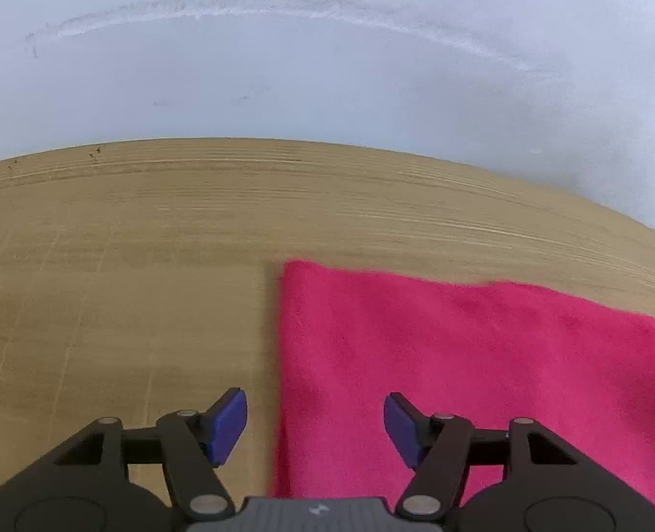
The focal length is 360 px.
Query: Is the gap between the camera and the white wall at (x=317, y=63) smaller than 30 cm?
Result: No.
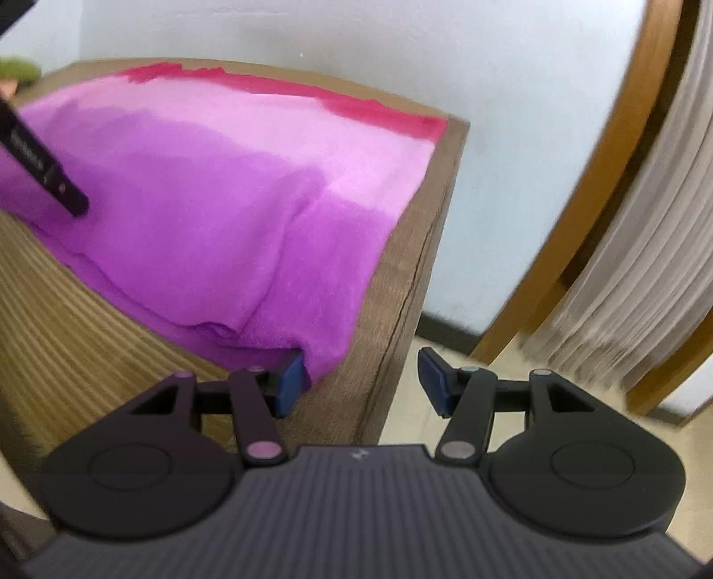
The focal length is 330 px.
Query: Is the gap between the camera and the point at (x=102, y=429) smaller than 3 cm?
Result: No.
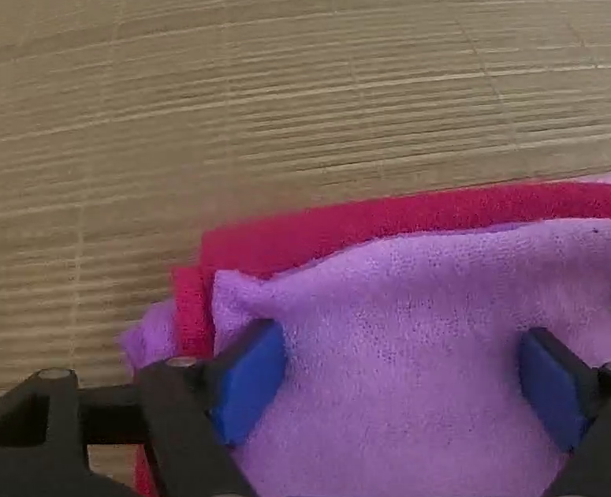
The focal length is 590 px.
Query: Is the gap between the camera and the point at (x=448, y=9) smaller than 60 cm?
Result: Yes.
